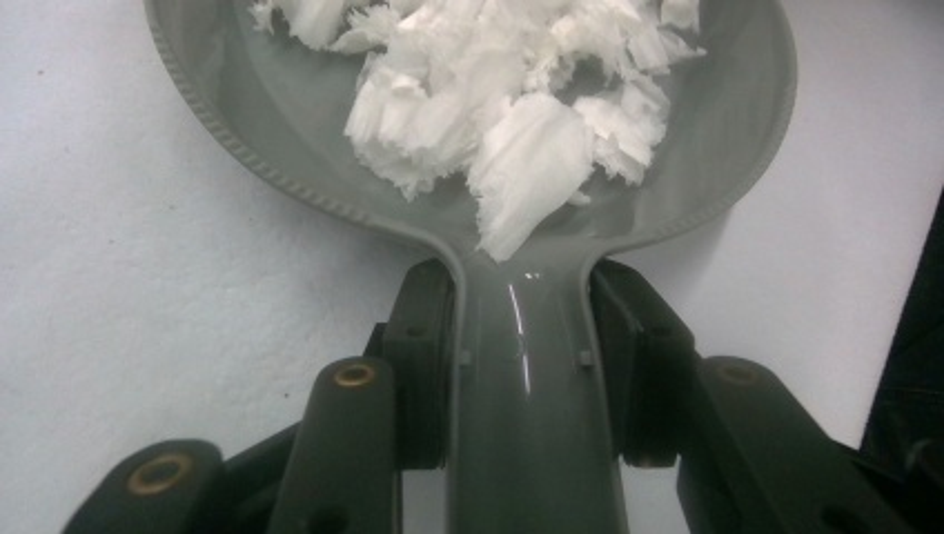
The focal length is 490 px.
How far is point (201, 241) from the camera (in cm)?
12.6
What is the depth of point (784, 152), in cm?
17.0
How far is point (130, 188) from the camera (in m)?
0.128
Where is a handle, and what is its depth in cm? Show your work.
Location: (533, 468)
Endpoints: (453, 396), (604, 396)
Size in the image = 604 - 453 = 151 px
True size: about 2.5 cm
Depth = focal length * true size / size in the image = 490 * 2.5 / 151 = 8.1 cm
